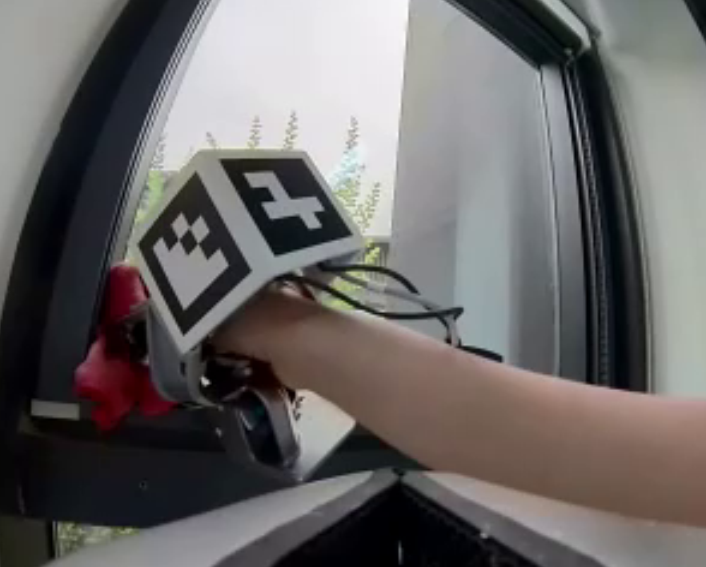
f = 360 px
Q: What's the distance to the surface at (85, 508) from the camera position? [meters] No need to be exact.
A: around 0.20 m
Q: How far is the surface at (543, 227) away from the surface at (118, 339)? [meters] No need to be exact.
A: around 0.70 m
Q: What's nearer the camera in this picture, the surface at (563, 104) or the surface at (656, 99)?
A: the surface at (656, 99)
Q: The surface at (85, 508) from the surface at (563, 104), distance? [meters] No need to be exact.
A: around 0.92 m
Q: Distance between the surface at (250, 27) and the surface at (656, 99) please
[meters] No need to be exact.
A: around 0.72 m
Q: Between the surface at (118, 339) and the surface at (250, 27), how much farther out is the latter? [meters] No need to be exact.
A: around 0.20 m
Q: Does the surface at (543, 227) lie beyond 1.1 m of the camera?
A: no
